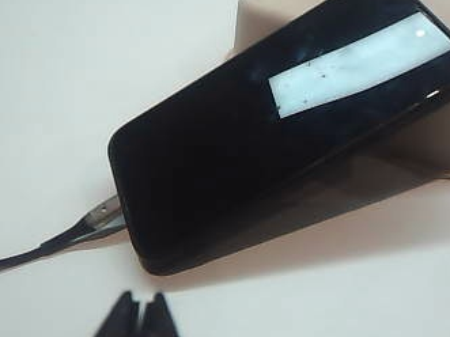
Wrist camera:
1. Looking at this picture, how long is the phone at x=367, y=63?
That's around 16.1 cm.
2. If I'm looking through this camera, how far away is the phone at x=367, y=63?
Approximately 26.6 cm.
